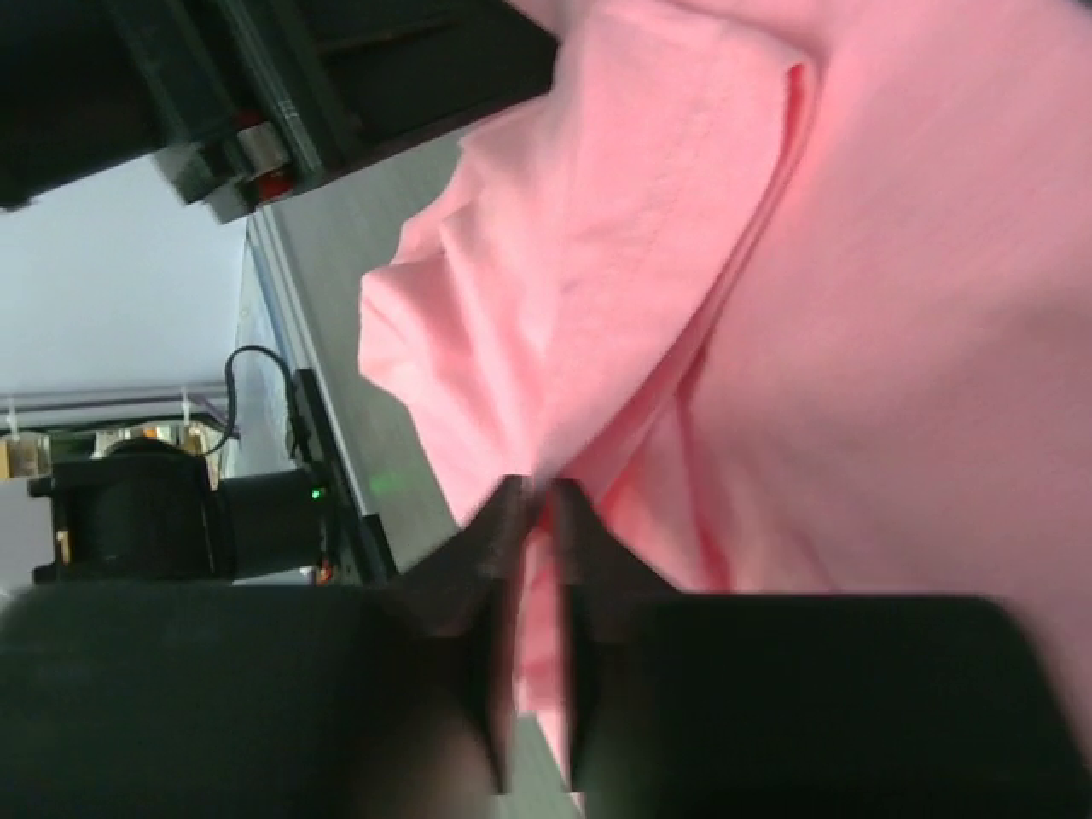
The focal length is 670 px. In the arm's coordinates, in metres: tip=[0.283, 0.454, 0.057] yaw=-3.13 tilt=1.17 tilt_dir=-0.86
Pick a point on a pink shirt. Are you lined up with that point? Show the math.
Pink shirt: at (756, 282)
Spot straight below the gripper: (650, 474)
Error right in the image ≈ 0.029 m
Error up in the image ≈ 0.046 m
Image right, in the arm's axes = (cos(yaw), sin(yaw)) = (cos(-3.13), sin(-3.13)) = (-1.000, -0.012)
Image up, in the arm's axes = (-sin(yaw), cos(yaw)) = (0.012, -1.000)
Move = error right × image right + error up × image up = 0.029 × (-1.000, -0.012) + 0.046 × (0.012, -1.000) = (-0.028, -0.046) m
Target = tip + move = (0.283, 0.454) + (-0.028, -0.046) = (0.255, 0.408) m
Distance to move = √((-0.028)² + (-0.046)²) = 0.054 m
Lined up (within 0.02 m)? 0.054 ≥ 0.02, so no
